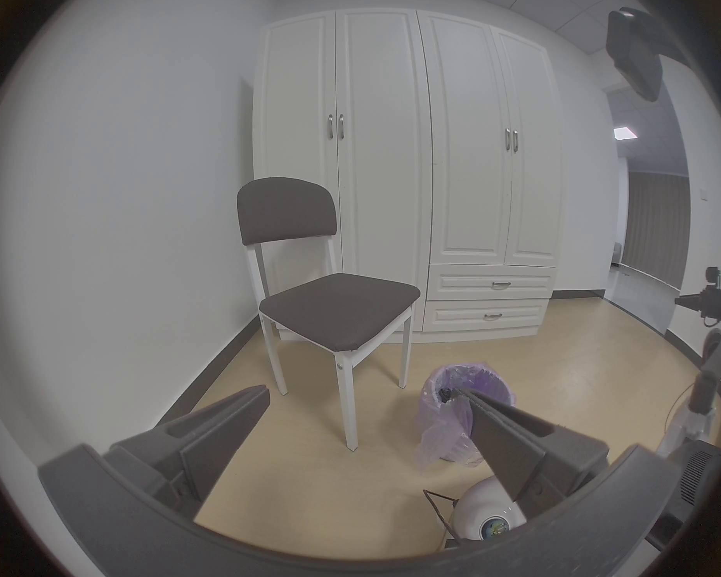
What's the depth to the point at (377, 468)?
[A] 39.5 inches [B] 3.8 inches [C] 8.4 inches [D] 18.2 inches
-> D
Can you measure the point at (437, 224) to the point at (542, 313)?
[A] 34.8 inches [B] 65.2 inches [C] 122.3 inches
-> A
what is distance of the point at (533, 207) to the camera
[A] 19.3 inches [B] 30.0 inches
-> B
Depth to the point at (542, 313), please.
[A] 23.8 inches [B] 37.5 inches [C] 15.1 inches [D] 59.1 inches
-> B
